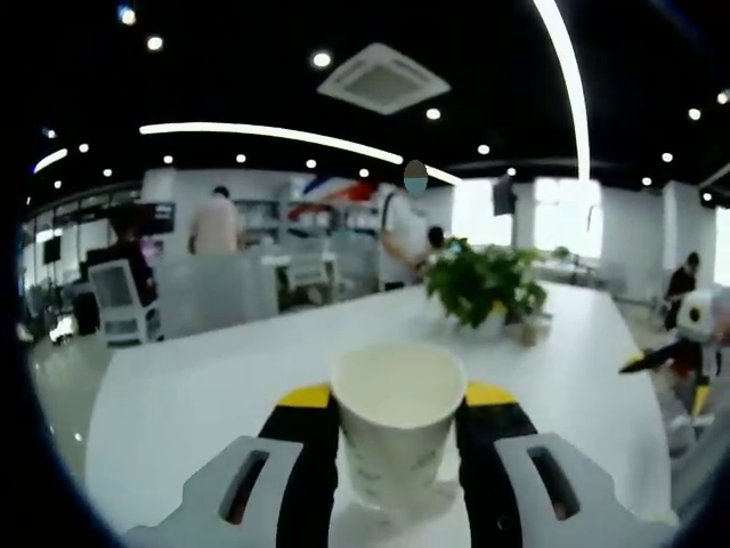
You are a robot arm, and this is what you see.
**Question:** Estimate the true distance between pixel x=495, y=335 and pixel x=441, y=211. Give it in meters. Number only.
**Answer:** 6.11

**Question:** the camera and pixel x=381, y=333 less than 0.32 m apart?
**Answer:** no

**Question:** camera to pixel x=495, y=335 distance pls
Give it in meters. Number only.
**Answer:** 0.68

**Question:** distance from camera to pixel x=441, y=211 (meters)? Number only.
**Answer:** 6.33

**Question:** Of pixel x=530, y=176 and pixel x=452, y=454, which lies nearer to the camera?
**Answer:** pixel x=452, y=454

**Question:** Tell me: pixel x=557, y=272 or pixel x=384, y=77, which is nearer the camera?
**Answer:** pixel x=384, y=77

